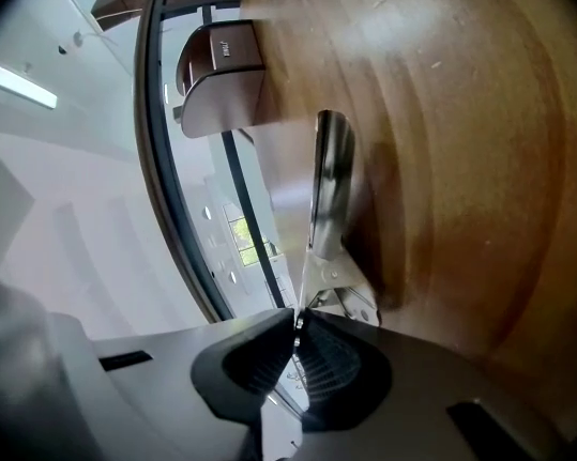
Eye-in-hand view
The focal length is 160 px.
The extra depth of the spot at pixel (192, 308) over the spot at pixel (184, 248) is 3.9 m.
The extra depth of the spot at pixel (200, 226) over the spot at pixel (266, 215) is 3.6 m.
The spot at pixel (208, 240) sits 5.9 m from the camera.
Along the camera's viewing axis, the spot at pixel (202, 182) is 5.7 m out.
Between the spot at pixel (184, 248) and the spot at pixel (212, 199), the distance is 6.2 m.
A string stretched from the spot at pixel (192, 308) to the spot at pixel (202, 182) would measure 4.4 m.
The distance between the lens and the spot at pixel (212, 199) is 5.9 m.
